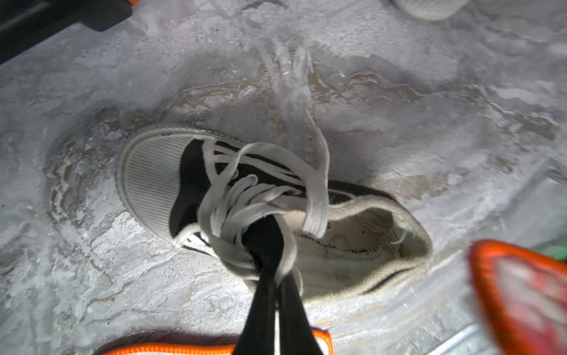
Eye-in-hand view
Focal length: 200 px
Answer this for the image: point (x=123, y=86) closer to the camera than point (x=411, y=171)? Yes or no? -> yes
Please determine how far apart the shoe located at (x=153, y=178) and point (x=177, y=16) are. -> roughly 12.7 centimetres
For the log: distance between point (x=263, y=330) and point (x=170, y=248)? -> roughly 16.1 centimetres
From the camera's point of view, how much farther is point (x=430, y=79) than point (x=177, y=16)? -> roughly 3.8 centimetres
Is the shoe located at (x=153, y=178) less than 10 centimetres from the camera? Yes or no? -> no
